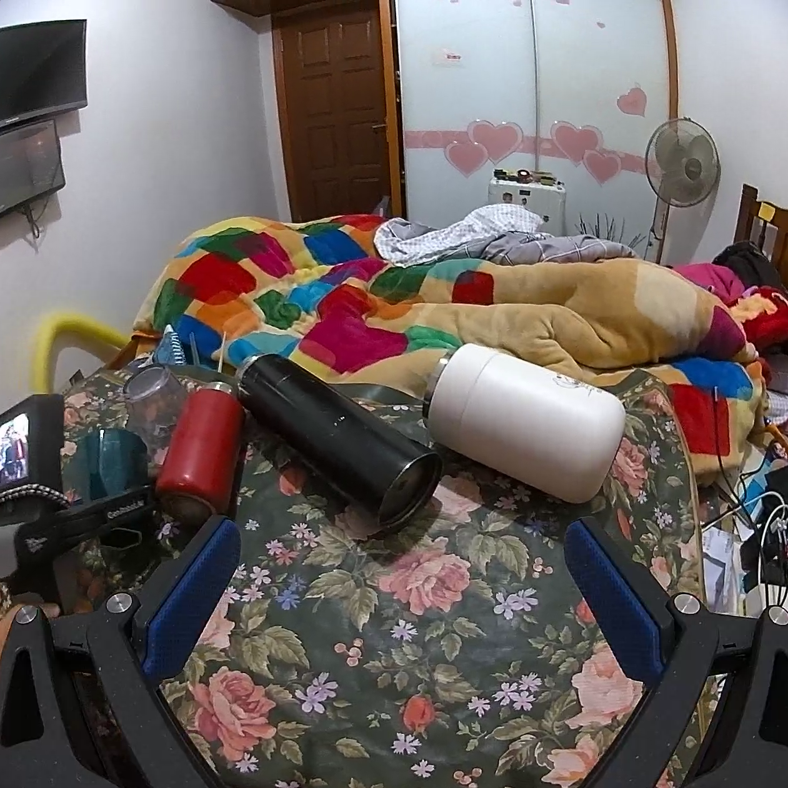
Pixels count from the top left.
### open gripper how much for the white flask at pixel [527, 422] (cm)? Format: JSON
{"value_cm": 7.8}

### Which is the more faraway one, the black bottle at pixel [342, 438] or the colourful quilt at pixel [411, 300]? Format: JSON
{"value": "colourful quilt"}

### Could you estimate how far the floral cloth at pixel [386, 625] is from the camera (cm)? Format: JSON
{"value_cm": 21.2}

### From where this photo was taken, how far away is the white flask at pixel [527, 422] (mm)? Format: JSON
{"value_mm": 237}

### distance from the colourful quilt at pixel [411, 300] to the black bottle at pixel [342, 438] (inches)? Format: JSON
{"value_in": 20.9}

